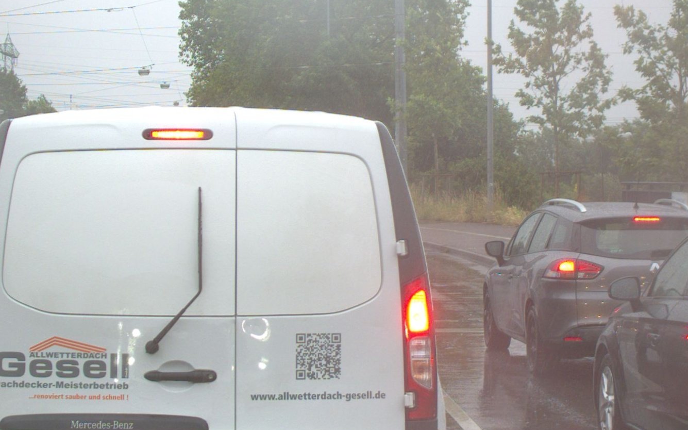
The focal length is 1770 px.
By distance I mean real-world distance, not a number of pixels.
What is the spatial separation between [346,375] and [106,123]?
45.2 inches

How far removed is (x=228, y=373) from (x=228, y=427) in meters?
0.18

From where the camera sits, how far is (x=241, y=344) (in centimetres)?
577

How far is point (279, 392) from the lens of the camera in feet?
18.9

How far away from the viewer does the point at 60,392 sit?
5.76 m

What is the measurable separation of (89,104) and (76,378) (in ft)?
2.94

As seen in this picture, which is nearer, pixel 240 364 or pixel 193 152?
pixel 240 364

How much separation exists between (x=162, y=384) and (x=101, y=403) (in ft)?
0.69

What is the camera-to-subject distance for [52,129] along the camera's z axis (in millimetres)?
5846

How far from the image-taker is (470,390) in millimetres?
5879

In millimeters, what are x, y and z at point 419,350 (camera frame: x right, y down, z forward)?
(248, 445, 5837)

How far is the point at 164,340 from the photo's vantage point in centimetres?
577

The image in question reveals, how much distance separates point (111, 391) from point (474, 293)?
4.03ft

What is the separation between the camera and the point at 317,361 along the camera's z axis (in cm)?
578

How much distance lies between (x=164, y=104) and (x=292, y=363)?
0.94 meters

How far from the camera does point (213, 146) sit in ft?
19.1

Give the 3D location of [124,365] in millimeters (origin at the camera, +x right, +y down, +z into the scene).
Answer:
(-716, 489, 5747)

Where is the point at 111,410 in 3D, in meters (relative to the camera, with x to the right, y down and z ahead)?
(-0.76, 0.63, 5.75)

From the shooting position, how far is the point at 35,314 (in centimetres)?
575

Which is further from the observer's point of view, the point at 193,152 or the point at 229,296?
the point at 193,152

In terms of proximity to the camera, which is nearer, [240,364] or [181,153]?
[240,364]
